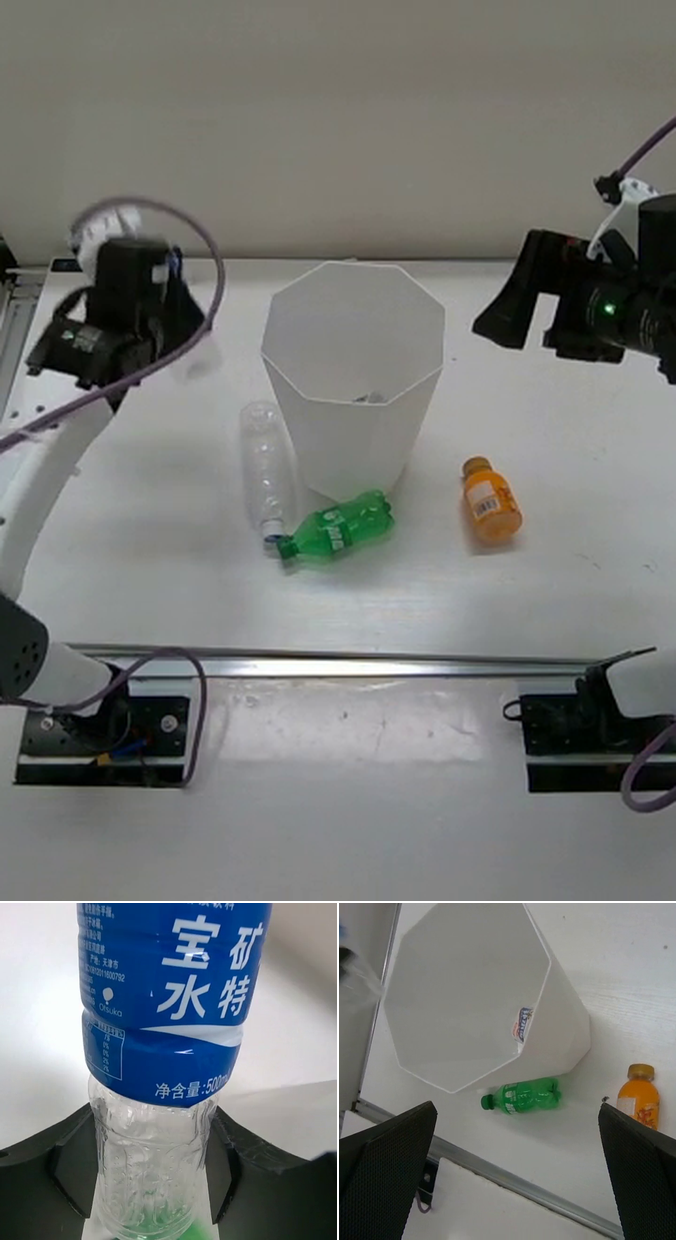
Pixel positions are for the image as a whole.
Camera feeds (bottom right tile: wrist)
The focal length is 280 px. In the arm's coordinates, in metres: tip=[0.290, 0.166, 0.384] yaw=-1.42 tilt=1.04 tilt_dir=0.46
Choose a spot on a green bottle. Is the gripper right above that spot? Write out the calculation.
Green bottle: pixel (522, 1096)
Spot straight below the gripper: (621, 1101)
Gap right in the image ≈ -0.165 m
Gap up in the image ≈ 0.007 m
Image right, in the arm's axes = (cos(yaw), sin(yaw)) = (cos(-1.42), sin(-1.42)) = (0.150, -0.989)
Image up, in the arm's axes = (-sin(yaw), cos(yaw)) = (0.989, 0.150)
Move = gap right × image right + gap up × image up = -0.165 × (0.150, -0.989) + 0.007 × (0.989, 0.150) = (-0.018, 0.164) m
Target = tip + move = (0.290, 0.166) + (-0.018, 0.164) = (0.272, 0.330) m
Distance to move = √((-0.018)² + 0.164²) = 0.165 m
Lined up (within 0.02 m)? 0.165 ≥ 0.02, so no
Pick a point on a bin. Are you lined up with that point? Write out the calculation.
Bin: pixel (472, 994)
Spot straight below the gripper: (621, 1101)
Gap right in the image ≈ -0.188 m
Gap up in the image ≈ 0.159 m
Image right, in the arm's axes = (cos(yaw), sin(yaw)) = (cos(-1.42), sin(-1.42)) = (0.150, -0.989)
Image up, in the arm's axes = (-sin(yaw), cos(yaw)) = (0.989, 0.150)
Move = gap right × image right + gap up × image up = -0.188 × (0.150, -0.989) + 0.159 × (0.989, 0.150) = (0.129, 0.210) m
Target = tip + move = (0.290, 0.166) + (0.129, 0.210) = (0.419, 0.376) m
Distance to move = √(0.129² + 0.210²) = 0.246 m
Lined up (within 0.02 m)? 0.246 ≥ 0.02, so no
